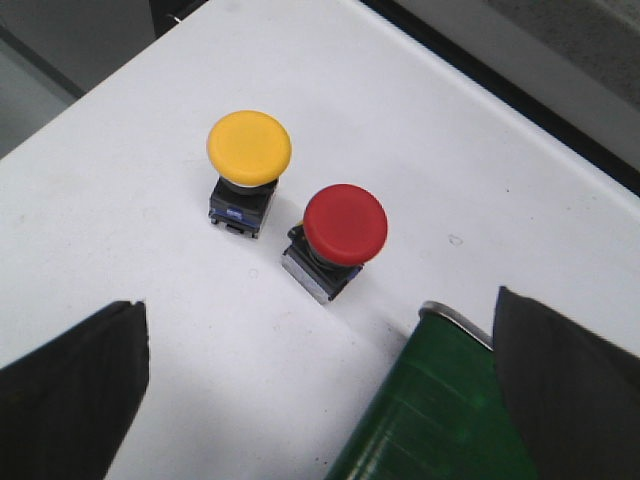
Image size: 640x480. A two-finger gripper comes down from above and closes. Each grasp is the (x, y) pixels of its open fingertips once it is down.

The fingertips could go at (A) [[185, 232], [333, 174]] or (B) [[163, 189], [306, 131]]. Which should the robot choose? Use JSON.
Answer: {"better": "B", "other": "blocked"}

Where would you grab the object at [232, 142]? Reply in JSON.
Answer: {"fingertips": [[186, 168], [305, 181]]}

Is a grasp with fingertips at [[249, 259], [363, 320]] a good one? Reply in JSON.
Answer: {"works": false, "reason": "slips"}

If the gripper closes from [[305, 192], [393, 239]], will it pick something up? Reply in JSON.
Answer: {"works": true}

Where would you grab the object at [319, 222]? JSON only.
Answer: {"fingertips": [[282, 212], [386, 275]]}

